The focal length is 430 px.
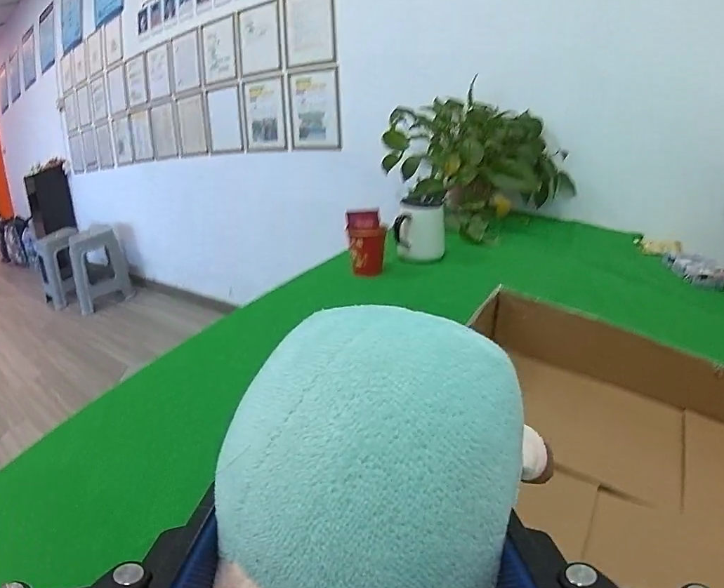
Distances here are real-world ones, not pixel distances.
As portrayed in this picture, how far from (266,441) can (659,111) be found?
3.646 ft

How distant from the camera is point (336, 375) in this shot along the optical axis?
0.097 metres

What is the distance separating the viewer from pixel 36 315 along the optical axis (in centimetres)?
218.9

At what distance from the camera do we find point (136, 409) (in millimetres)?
408

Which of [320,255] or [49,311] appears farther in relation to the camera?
[49,311]

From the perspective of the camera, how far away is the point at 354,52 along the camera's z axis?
1174mm

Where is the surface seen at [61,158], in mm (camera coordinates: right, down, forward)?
(-2154, -1100, 2502)

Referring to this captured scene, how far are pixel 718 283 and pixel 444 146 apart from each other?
68.0 centimetres

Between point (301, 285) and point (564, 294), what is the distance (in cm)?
41.4

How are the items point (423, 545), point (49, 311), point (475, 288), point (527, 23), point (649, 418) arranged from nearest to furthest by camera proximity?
point (423, 545) → point (649, 418) → point (475, 288) → point (527, 23) → point (49, 311)

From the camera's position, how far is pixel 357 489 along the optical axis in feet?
0.266

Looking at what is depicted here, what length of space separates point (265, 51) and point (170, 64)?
601 mm

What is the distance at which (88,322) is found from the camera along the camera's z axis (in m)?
2.025

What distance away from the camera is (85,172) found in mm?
2364

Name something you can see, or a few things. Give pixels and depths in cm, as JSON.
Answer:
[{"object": "open cardboard box", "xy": [701, 449], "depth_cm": 30.8}]

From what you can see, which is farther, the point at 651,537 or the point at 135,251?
the point at 135,251

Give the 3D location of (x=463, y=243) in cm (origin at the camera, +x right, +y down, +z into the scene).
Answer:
(19.7, -10.1, 82.7)

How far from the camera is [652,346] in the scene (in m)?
0.368
